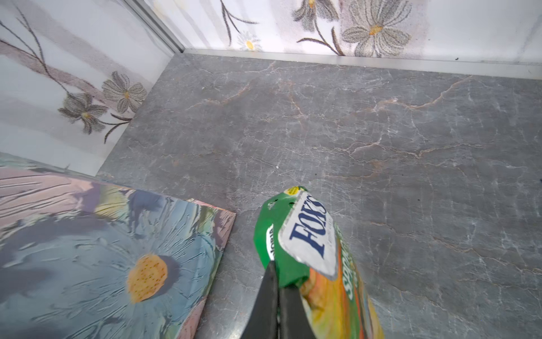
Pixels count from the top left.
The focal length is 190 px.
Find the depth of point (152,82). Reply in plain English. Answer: 61.3 cm.
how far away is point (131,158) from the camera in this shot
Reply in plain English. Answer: Estimated at 48.8 cm.
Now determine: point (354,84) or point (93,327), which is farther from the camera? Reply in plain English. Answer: Point (354,84) is the farther one.
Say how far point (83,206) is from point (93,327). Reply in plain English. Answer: Straight line: 8.4 cm.
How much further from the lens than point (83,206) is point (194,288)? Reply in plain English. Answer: I'd say 7.6 cm.
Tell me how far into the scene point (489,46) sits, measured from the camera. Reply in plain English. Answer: Looks like 24.6 cm.
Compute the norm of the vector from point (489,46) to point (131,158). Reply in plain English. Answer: The distance is about 70.4 cm.
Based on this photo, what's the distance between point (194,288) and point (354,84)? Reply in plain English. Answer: It's about 34.5 cm.
